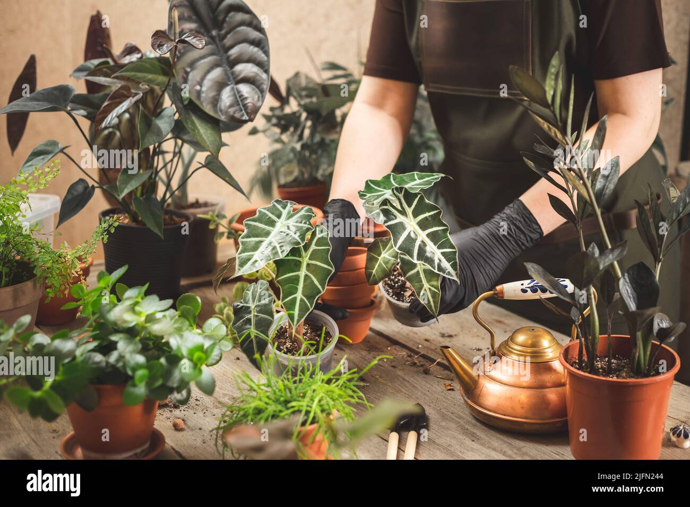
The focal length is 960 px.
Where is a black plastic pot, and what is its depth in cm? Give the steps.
Location: (147, 254)
Opposite edges: (99, 216), (181, 273)
Size in the image = √((181 - 99)² + (273 - 216)²) = 100 px
True size ≈ 17.8 cm
Distance from the camera = focal length · true size / size in the image = 960 · 17.8 / 100 = 170.9 cm
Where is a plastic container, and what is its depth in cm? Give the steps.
Location: (303, 360)
Opposite edges: (266, 357), (338, 332)
Size in the image = √((338 - 266)² + (357 - 332)²) = 76 px
True size ≈ 10.6 cm
Distance from the camera = focal length · true size / size in the image = 960 · 10.6 / 76 = 133.9 cm
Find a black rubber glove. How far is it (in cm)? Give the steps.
Location: (485, 256)
Opposite edges: (423, 321), (529, 211)
Size in the image = √((529 - 423)² + (321 - 211)²) = 153 px
True size ≈ 25.1 cm
Distance from the camera = focal length · true size / size in the image = 960 · 25.1 / 153 = 157.5 cm
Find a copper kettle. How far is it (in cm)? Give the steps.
Location: (515, 371)
Opposite edges: (514, 281), (517, 430)
Size in the image = √((517 - 514)² + (430 - 281)²) = 149 px
True size ≈ 19.9 cm
Distance from the camera = focal length · true size / size in the image = 960 · 19.9 / 149 = 128.2 cm
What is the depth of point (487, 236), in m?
1.57
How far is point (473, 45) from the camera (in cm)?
174.5
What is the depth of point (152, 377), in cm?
112.6
